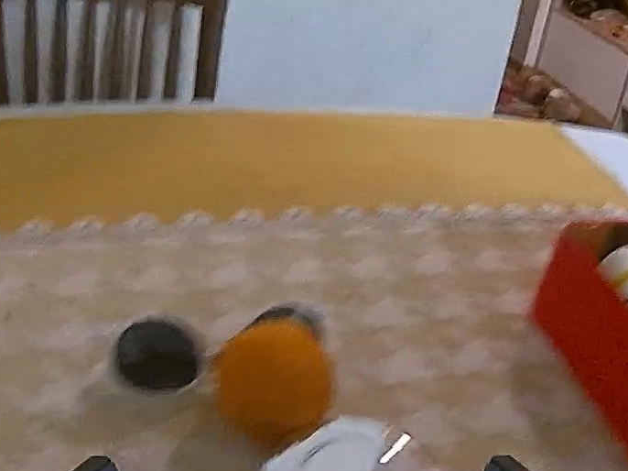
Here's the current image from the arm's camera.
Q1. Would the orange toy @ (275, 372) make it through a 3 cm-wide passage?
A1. no

